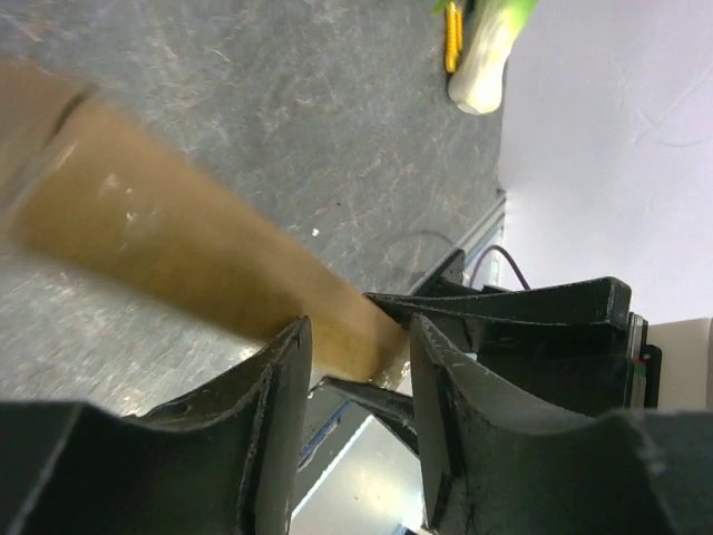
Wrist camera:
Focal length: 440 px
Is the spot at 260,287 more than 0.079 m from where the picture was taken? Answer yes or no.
yes
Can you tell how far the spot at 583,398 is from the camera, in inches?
The depth is 7 in.
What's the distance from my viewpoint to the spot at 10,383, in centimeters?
I'd estimate 20 cm.
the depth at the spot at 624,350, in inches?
Roughly 7 in.
